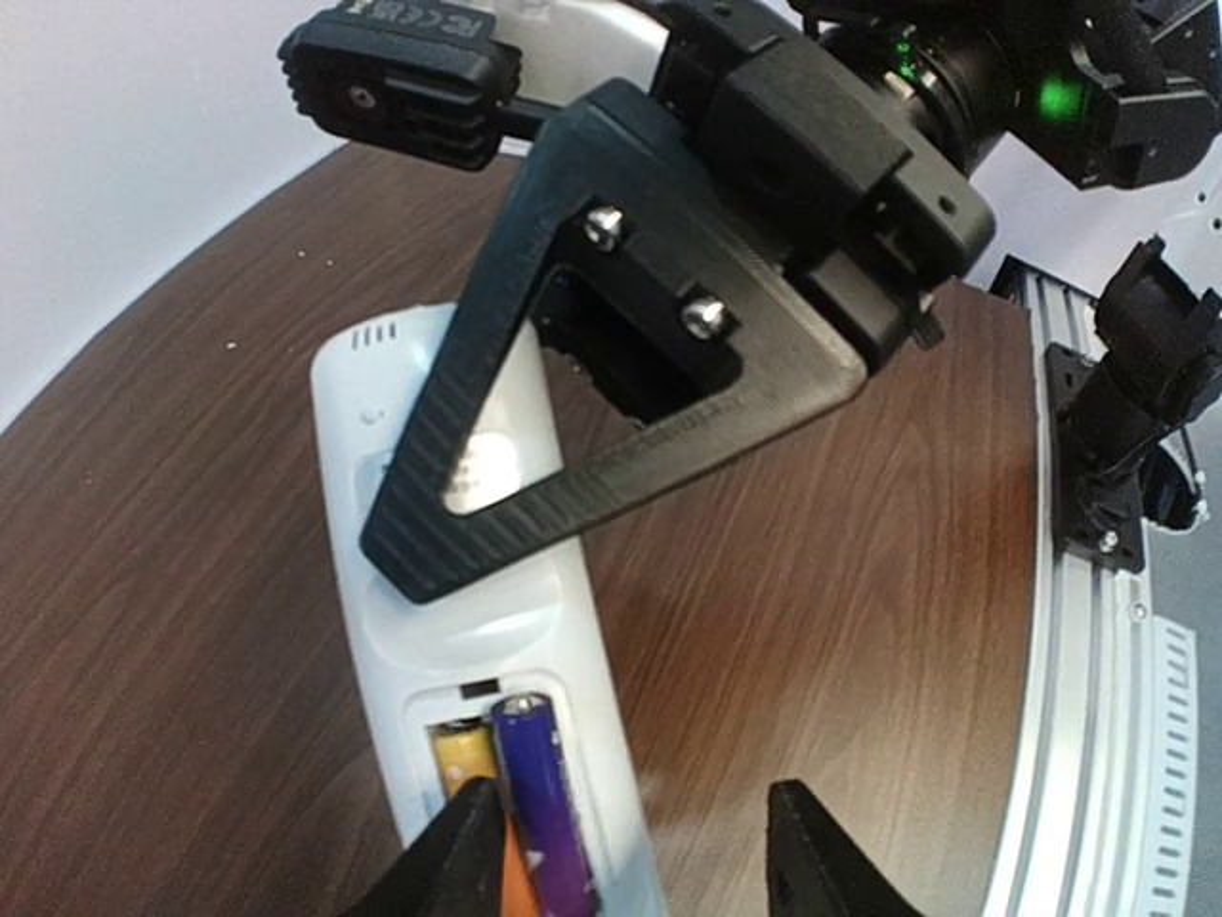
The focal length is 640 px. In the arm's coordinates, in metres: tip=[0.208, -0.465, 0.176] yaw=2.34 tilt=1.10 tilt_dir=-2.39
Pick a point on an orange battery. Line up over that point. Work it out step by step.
Orange battery: pixel (464, 753)
Spot straight below the gripper: (631, 819)
Gap right in the picture ≈ -0.028 m
Gap up in the picture ≈ 0.008 m
Picture right, in the arm's axes = (cos(yaw), sin(yaw)) = (cos(2.34), sin(2.34)) = (-0.696, 0.718)
Picture up, in the arm's axes = (-sin(yaw), cos(yaw)) = (-0.718, -0.696)
Move = gap right * picture right + gap up * picture up = -0.028 * (-0.696, 0.718) + 0.008 * (-0.718, -0.696) = (0.014, -0.026) m
New position = tip + move = (0.208, -0.465) + (0.014, -0.026) = (0.222, -0.491) m
Distance to move = sqrt(0.014^2 + (-0.026)^2) = 0.030 m
Lined up to begin with (within 0.02 m)? 0.030 >= 0.02, so no
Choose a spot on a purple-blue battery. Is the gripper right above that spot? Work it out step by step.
Purple-blue battery: pixel (524, 717)
Spot straight below the gripper: (631, 819)
Gap right in the picture ≈ -0.017 m
Gap up in the picture ≈ 0.014 m
Picture right, in the arm's axes = (cos(yaw), sin(yaw)) = (cos(2.34), sin(2.34)) = (-0.696, 0.718)
Picture up, in the arm's axes = (-sin(yaw), cos(yaw)) = (-0.718, -0.696)
Move = gap right * picture right + gap up * picture up = -0.017 * (-0.696, 0.718) + 0.014 * (-0.718, -0.696) = (0.002, -0.022) m
New position = tip + move = (0.208, -0.465) + (0.002, -0.022) = (0.210, -0.487) m
Distance to move = sqrt(0.002^2 + (-0.022)^2) = 0.022 m
Lined up (within 0.02 m)? 0.022 >= 0.02, so no
